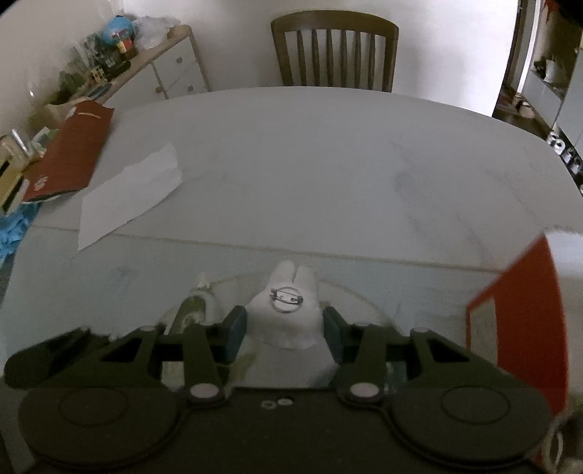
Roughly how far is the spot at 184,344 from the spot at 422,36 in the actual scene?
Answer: 114.5 centimetres.
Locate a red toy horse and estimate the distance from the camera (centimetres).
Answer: Not found.
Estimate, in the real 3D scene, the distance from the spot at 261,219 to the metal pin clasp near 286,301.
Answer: 12.9 centimetres.
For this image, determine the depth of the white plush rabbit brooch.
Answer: 13.7 centimetres.
